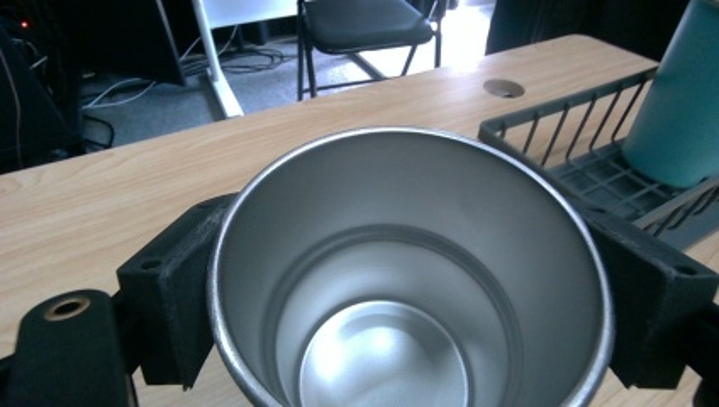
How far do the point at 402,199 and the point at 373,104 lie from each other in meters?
0.345

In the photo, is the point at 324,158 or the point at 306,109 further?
the point at 306,109

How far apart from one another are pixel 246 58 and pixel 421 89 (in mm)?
1692

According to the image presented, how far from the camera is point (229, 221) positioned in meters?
0.069

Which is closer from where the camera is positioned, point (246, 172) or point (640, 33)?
point (246, 172)

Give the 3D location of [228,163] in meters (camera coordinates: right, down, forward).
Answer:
(-0.121, -0.037, 0.342)

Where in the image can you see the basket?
[584, 153]

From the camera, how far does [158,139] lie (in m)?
0.368

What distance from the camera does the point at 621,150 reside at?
0.934 ft

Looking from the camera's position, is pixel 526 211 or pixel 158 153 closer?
pixel 526 211

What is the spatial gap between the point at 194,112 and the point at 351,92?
1315mm

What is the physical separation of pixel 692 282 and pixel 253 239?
8.1 cm

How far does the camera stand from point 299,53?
118.2cm

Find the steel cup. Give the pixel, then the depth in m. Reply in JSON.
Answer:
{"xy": [406, 280], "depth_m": 0.113}

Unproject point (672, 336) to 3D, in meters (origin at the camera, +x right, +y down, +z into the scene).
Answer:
(0.057, 0.024, 0.066)

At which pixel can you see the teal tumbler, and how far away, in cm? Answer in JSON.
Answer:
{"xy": [679, 94], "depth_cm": 22.5}

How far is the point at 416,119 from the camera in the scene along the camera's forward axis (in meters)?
0.399

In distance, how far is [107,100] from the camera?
5.281 ft

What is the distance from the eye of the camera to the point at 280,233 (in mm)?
86

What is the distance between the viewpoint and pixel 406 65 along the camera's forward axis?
1.382 meters
